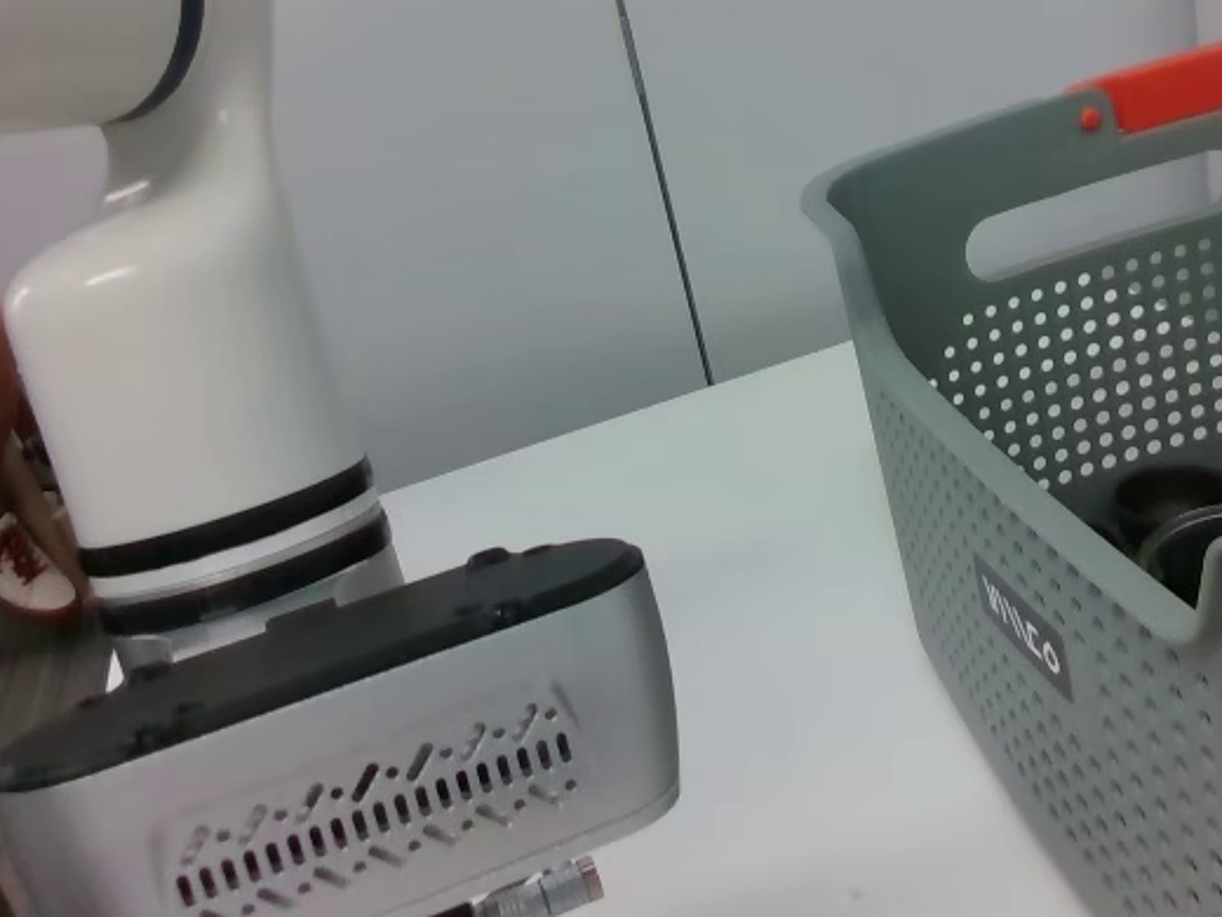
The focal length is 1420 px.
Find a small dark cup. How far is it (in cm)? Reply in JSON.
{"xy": [1155, 494], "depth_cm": 59.1}
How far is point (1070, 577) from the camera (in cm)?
35.4
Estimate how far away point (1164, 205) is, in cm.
93.2
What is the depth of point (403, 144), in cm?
82.6
